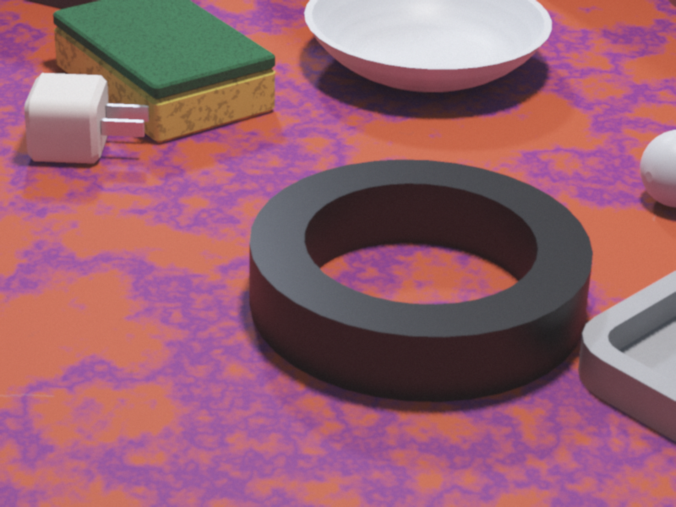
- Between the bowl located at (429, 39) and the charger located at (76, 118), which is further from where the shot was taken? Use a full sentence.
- Of the charger located at (76, 118) and the bowl located at (429, 39), the one farther from the camera is the bowl.
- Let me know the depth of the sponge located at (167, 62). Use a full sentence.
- The sponge located at (167, 62) is at a depth of 24.9 in.
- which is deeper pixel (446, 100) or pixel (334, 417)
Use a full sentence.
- Given pixel (446, 100) and pixel (334, 417), the farther one from the lens is pixel (446, 100).
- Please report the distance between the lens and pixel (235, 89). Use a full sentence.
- From the viewpoint of this photo, pixel (235, 89) is 25.1 in away.
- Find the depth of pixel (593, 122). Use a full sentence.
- Seen from the camera, pixel (593, 122) lies at a depth of 25.8 in.
